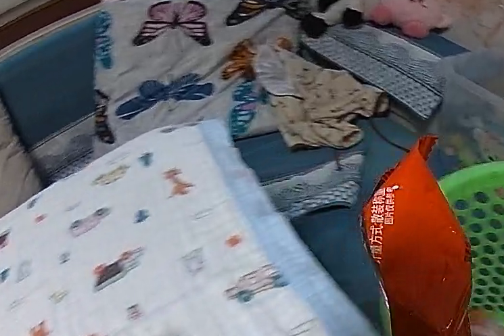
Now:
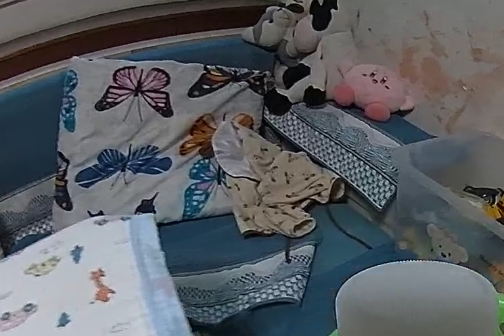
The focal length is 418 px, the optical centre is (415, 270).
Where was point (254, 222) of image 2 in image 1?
[302, 137]
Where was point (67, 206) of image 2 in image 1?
[109, 140]
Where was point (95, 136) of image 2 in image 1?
[133, 70]
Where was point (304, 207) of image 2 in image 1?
[349, 121]
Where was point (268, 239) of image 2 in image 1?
[317, 151]
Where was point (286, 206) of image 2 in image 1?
[331, 120]
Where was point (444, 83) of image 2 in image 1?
[480, 1]
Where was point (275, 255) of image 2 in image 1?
[325, 165]
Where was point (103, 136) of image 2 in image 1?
[142, 69]
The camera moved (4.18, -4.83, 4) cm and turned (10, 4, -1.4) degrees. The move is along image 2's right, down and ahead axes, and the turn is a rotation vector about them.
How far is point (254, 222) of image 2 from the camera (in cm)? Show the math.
In image 1: (302, 137)
Lens distortion: too large to triangulate
Depth: about 90.0 cm
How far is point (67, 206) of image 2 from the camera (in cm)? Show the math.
In image 1: (109, 140)
Lens distortion: too large to triangulate
Depth: about 74.3 cm
